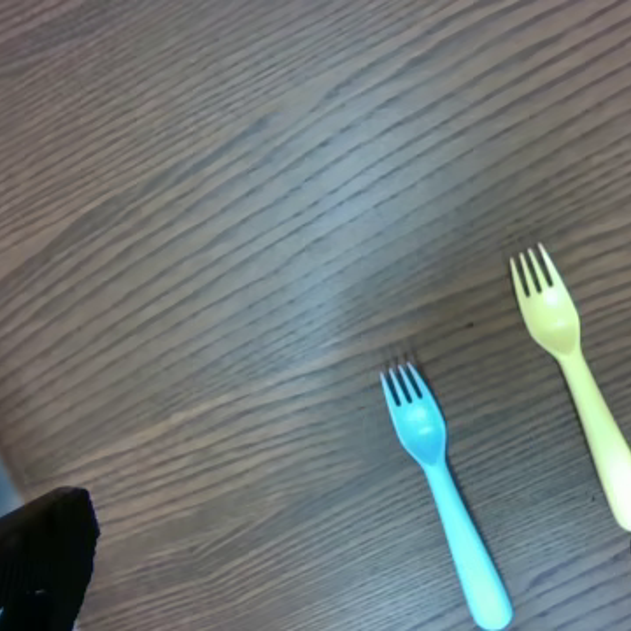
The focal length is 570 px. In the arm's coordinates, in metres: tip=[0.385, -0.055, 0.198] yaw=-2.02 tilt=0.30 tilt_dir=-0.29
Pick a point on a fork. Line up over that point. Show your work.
Fork: at (414, 409)
Where the gripper would land: (378, 328)
Offset right in the image ≈ 0.020 m
Offset up in the image ≈ -0.041 m
Image right, in the arm's axes = (cos(yaw), sin(yaw)) = (cos(-2.02), sin(-2.02)) = (-0.434, -0.901)
Image up, in the arm's axes = (-sin(yaw), cos(yaw)) = (0.901, -0.434)
Move = offset right · image right + offset up · image up = 0.020 · (-0.434, -0.901) + (-0.041) · (0.901, -0.434) = (-0.046, 0.000) m
Target = tip + move = (0.385, -0.055) + (-0.046, 0.000) = (0.339, -0.055) m
Distance to move = √((-0.046)² + 0.000²) = 0.046 m
Lined up before moving (within 0.02 m)? 0.046 ≥ 0.02, so no
